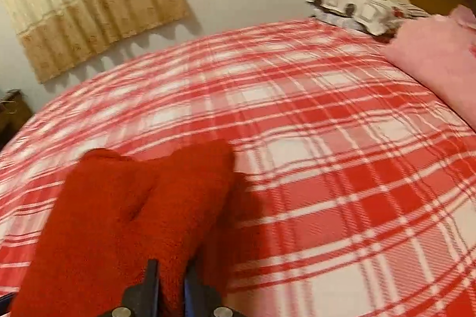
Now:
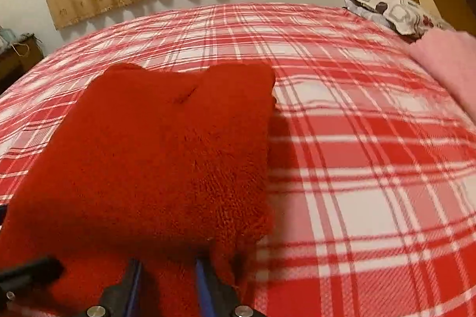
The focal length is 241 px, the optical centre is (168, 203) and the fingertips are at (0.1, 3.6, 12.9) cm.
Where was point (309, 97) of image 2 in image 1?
[283, 158]
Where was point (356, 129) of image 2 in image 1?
[333, 190]
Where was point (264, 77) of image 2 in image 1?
[220, 160]
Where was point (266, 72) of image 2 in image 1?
[222, 152]
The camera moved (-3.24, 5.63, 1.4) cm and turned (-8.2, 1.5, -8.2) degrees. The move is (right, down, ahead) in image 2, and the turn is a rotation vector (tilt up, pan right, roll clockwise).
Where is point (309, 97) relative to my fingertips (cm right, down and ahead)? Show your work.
In image 1: (283, 158)
Lens distortion: too large to triangulate
Depth ≈ 22.2 cm
Right of the camera ≈ 16.2 cm
Down from the camera ≈ -12.3 cm
From the fingertips = (right, down, depth) - fingertips = (16.2, -12.3, 22.2) - (0.1, 3.6, 12.9) = (16.1, -15.9, 9.3) cm
Is that point where the fingertips would close? no
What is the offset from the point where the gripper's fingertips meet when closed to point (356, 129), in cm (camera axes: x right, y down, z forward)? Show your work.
In image 1: (333, 190)
Lens distortion: too large to triangulate
Depth ≈ 17.7 cm
Right of the camera ≈ 18.7 cm
Down from the camera ≈ -7.4 cm
From the fingertips = (right, down, depth) - fingertips = (18.7, -7.4, 17.7) - (0.1, 3.6, 12.9) = (18.6, -11.0, 4.8) cm
Is that point where the fingertips would close? no
